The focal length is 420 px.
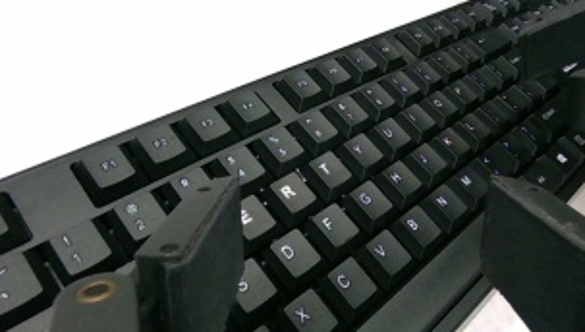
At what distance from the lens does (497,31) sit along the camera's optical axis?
25.0 centimetres

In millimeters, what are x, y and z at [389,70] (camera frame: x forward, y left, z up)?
(210, -49, 48)

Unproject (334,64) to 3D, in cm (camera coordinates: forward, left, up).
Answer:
(19.8, -2.0, 4.8)

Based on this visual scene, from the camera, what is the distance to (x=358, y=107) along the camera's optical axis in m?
0.185

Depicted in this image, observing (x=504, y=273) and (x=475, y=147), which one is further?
(x=475, y=147)

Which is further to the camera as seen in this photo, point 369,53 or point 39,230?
point 369,53

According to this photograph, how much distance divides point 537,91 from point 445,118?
74 millimetres

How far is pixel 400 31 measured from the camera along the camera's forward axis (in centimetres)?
23.2

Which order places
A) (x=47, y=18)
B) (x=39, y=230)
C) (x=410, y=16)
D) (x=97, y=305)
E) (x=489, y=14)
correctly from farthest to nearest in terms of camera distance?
(x=410, y=16) > (x=489, y=14) > (x=47, y=18) > (x=39, y=230) > (x=97, y=305)

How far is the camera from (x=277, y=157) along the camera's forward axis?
16.0 cm

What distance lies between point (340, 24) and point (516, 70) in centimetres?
10.8

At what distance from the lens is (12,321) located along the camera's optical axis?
0.117 metres

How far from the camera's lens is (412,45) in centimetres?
22.5

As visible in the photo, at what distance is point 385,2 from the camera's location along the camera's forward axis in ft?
0.936

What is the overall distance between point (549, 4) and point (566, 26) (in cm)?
16.9

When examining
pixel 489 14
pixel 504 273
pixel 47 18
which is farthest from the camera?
pixel 489 14

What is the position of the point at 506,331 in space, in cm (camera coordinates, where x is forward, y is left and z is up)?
(15.9, -8.6, -6.6)

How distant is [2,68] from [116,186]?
0.093 metres

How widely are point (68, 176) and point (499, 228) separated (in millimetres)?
131

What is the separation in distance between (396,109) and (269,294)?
109 mm

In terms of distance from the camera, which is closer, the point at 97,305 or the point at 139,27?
the point at 97,305

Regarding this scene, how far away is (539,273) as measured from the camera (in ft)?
0.249

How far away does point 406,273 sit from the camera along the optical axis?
0.148 meters
